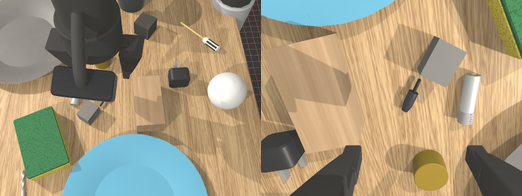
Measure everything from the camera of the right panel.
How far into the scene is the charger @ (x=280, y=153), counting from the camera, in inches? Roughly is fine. 8
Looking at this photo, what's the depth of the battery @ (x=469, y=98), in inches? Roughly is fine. 8
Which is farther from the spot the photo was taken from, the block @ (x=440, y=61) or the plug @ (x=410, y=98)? plug
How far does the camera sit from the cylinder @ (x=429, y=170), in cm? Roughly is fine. 21
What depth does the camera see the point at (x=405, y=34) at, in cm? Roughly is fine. 19
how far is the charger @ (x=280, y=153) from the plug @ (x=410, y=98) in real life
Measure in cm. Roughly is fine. 13
